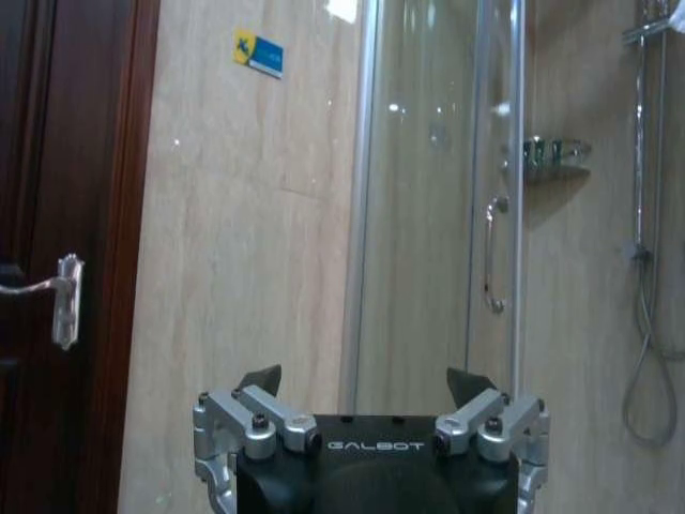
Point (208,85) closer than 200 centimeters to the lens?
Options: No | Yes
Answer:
Yes
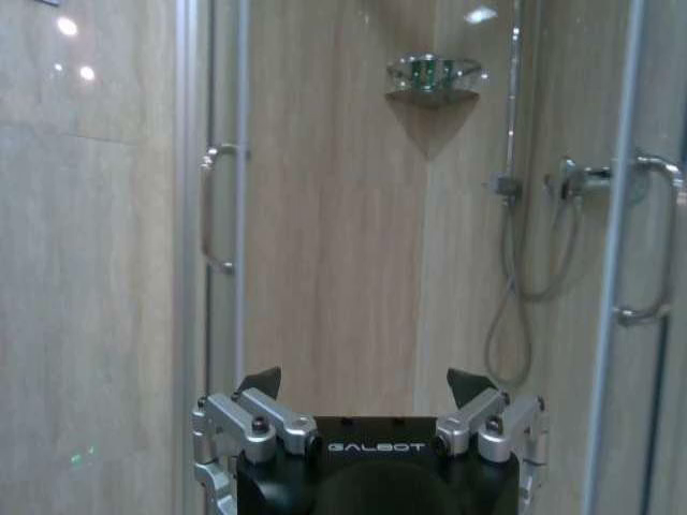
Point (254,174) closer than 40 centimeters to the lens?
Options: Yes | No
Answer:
No
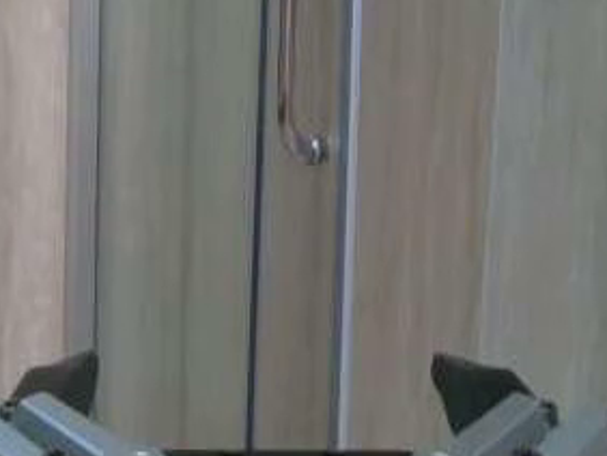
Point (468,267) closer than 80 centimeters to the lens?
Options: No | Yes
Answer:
No
